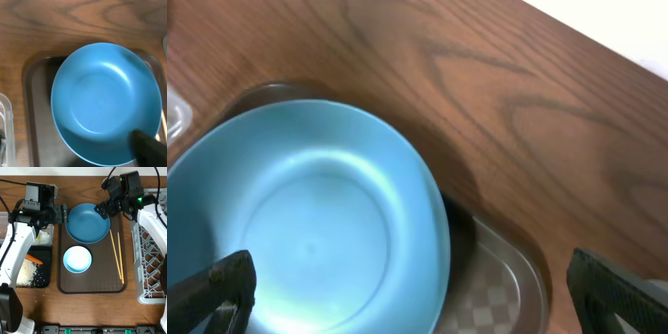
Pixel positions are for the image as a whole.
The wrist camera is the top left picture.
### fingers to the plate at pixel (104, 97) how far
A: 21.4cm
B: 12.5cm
A

